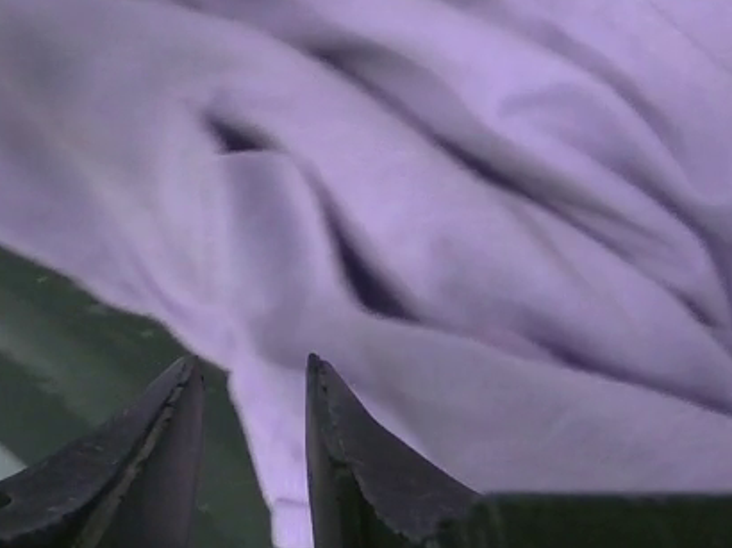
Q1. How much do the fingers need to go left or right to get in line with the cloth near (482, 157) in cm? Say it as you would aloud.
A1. right five centimetres

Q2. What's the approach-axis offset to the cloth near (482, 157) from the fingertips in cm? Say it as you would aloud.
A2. five centimetres

